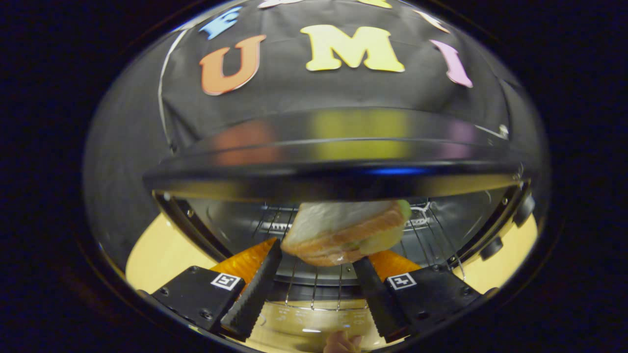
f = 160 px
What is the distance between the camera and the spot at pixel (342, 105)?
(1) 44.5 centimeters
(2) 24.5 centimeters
1
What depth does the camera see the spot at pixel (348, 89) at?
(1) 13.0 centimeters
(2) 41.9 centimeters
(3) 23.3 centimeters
2
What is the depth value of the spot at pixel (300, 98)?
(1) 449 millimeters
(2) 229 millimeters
1
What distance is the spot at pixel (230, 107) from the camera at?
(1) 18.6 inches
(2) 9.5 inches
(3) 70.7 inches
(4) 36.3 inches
1
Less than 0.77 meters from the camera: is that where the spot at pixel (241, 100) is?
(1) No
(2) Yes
2
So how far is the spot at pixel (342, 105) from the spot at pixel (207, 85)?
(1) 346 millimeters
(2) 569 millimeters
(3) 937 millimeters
2
